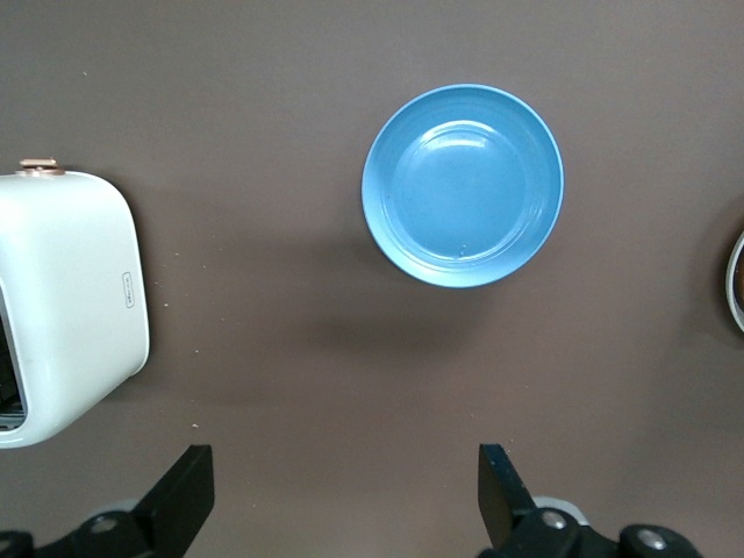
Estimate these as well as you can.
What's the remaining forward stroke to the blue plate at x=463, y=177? Around 31.2cm to go.
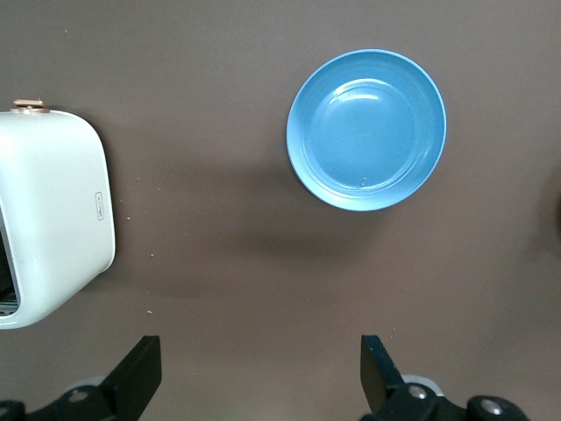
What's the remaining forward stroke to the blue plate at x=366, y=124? Around 29.1cm to go.
